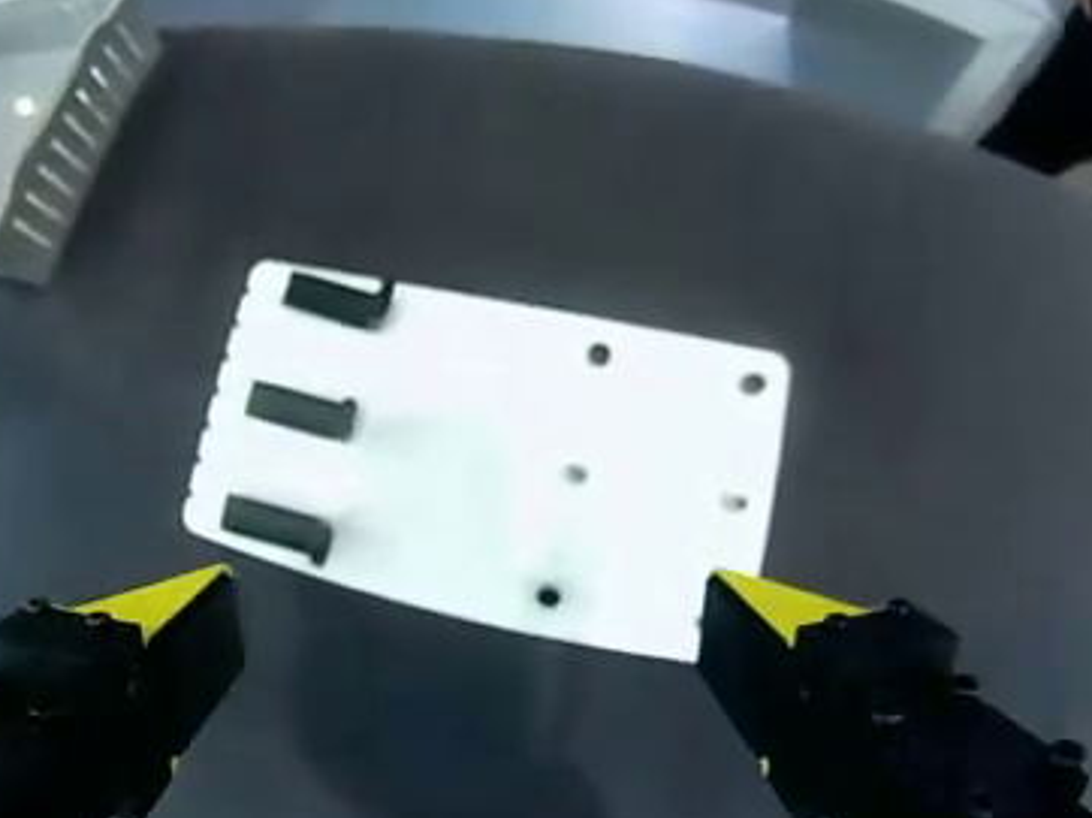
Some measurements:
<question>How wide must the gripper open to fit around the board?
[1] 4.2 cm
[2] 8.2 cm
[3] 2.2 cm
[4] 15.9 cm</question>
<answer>4</answer>
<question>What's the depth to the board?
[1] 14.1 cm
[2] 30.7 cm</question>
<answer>2</answer>
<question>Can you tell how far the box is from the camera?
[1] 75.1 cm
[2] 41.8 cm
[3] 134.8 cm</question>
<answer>2</answer>
